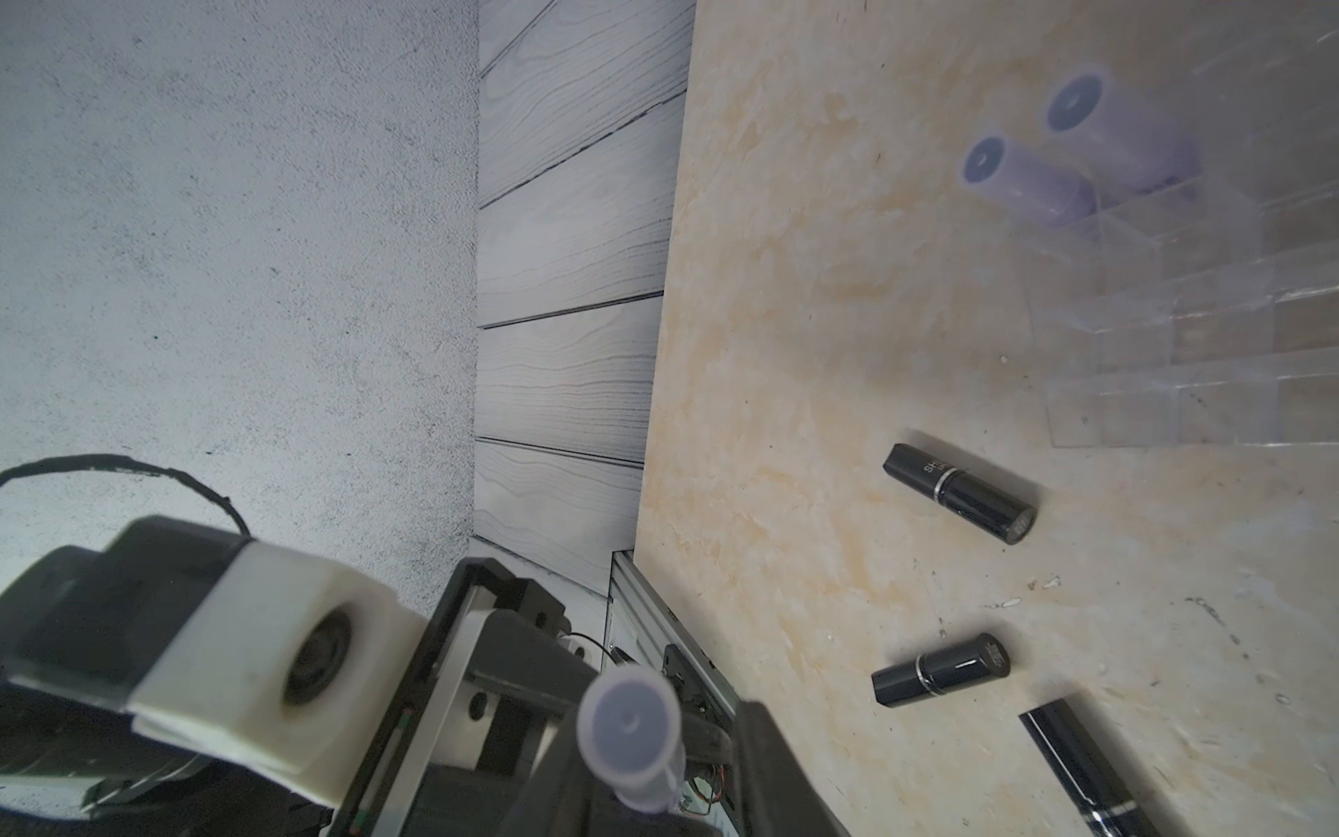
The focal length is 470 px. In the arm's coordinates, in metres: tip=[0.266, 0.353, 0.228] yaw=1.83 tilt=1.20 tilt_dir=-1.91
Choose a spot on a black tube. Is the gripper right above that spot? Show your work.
Black tube: pixel (946, 483)
Going straight down, the gripper lands at: (1151, 611)
Error right in the image ≈ -0.068 m
Error up in the image ≈ 0.047 m
Image right, in the arm's axes = (cos(yaw), sin(yaw)) = (cos(1.83), sin(1.83)) = (-0.256, 0.967)
Image up, in the arm's axes = (-sin(yaw), cos(yaw)) = (-0.967, -0.256)
Move = error right * image right + error up * image up = -0.068 * (-0.256, 0.967) + 0.047 * (-0.967, -0.256) = (-0.028, -0.078) m
Goal = tip + move = (0.266, 0.353) + (-0.028, -0.078) = (0.238, 0.275) m
Distance to move = sqrt((-0.028)^2 + (-0.078)^2) = 0.083 m
Lined up (within 0.02 m)? 0.083 >= 0.02, so no
